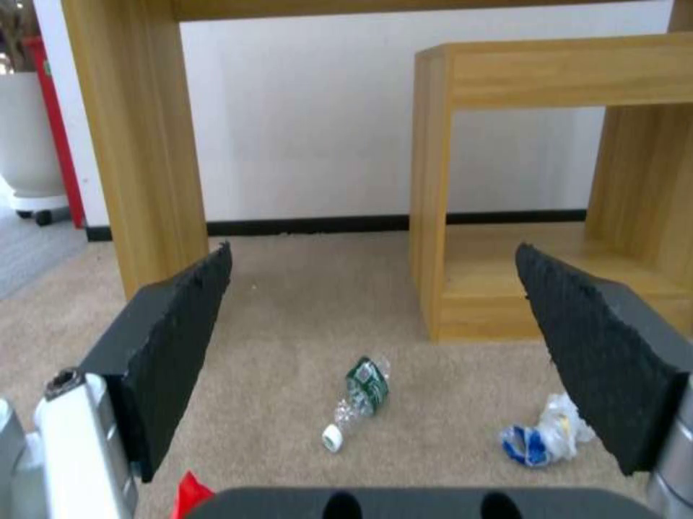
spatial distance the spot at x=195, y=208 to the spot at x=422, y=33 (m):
0.86
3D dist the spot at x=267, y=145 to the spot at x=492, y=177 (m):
0.84
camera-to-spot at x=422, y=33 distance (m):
1.17
